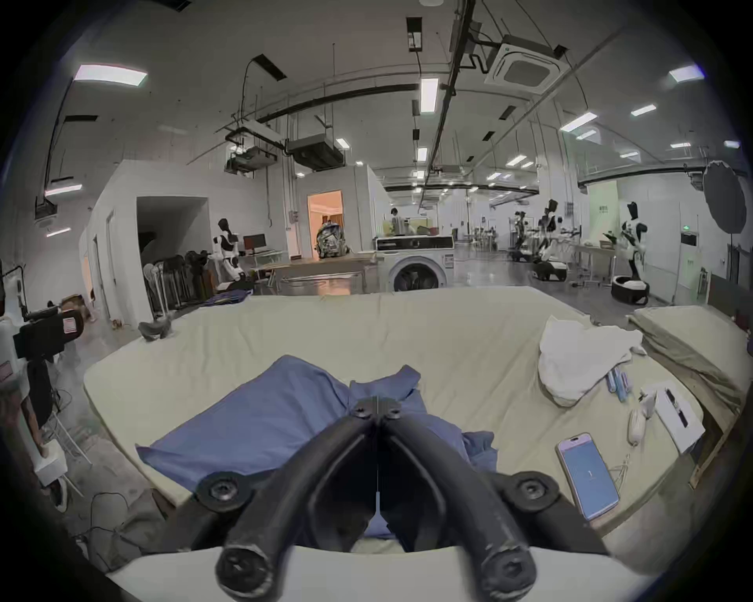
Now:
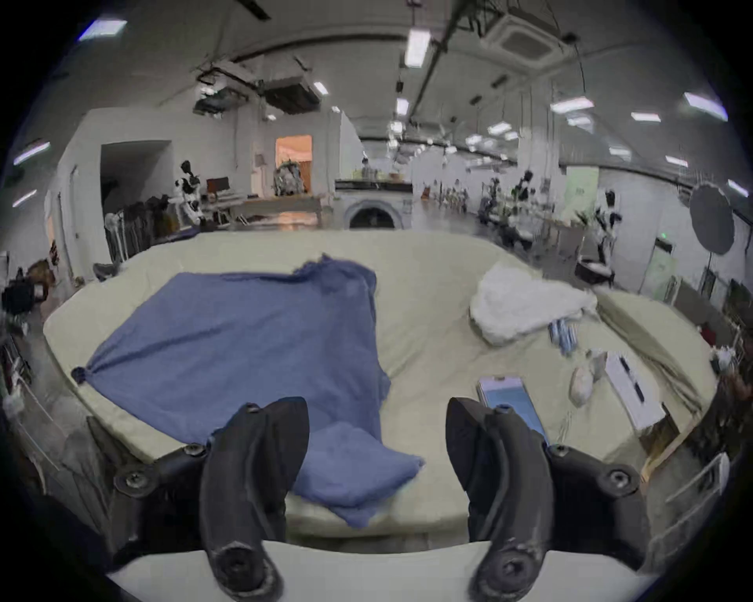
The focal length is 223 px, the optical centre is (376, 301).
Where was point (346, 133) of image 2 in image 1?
[373, 187]
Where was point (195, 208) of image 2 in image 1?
[235, 265]
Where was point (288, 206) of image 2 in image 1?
[334, 269]
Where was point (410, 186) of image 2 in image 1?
[448, 239]
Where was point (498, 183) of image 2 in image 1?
[524, 216]
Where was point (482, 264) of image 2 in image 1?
[537, 320]
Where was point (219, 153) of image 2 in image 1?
[254, 211]
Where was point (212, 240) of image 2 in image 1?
[263, 307]
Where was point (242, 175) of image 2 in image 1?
[277, 232]
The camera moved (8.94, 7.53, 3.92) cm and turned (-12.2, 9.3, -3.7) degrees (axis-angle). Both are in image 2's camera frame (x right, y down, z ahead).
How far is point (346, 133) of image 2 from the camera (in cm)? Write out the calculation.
Same point in image 1: (373, 187)
Lens distortion: too large to triangulate
Estimated depth ≈ 552.2 cm
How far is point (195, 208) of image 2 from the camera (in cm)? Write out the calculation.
Same point in image 1: (235, 265)
Lens distortion: too large to triangulate
Estimated depth ≈ 285.3 cm
